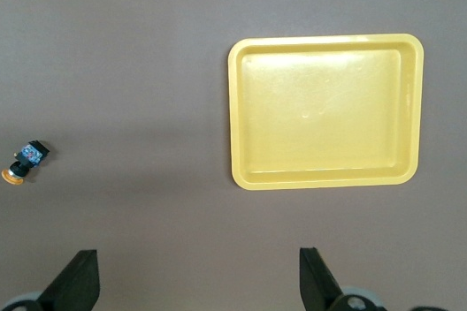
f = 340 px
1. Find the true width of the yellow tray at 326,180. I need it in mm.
333 mm
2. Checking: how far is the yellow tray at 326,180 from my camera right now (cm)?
61.3 cm
